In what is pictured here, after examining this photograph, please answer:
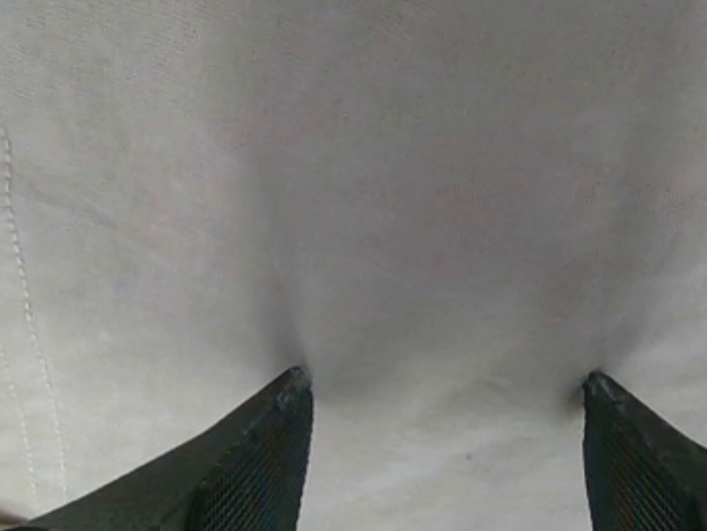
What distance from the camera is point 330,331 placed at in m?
0.145

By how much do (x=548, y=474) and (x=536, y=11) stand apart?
9.9cm

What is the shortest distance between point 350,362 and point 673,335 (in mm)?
59

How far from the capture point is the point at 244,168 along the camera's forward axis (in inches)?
4.95

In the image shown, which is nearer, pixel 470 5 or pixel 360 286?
pixel 470 5

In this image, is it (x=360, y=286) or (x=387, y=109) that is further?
(x=360, y=286)

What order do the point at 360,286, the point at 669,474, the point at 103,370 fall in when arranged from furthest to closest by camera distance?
the point at 103,370 → the point at 360,286 → the point at 669,474

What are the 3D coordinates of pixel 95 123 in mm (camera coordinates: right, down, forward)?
(-38, -21, 125)

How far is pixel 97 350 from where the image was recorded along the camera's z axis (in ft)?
0.510

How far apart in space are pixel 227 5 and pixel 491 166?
43mm

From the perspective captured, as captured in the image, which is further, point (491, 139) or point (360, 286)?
point (360, 286)

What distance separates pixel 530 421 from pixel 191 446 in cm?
7.2

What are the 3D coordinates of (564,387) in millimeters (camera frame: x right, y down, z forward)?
(40, 23, 146)

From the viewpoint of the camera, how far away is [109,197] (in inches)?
5.23

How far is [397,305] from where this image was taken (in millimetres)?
139

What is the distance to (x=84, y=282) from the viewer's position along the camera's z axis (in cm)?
14.5

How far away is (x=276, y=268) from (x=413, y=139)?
0.113 feet

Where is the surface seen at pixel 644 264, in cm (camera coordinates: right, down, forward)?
(4.8, 0.0, 12.7)

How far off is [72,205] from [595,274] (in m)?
0.086

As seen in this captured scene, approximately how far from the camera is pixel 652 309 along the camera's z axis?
0.433ft

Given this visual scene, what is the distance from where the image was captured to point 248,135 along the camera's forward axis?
0.400 feet

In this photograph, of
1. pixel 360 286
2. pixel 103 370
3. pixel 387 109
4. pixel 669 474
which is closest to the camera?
pixel 669 474

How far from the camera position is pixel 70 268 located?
143 mm
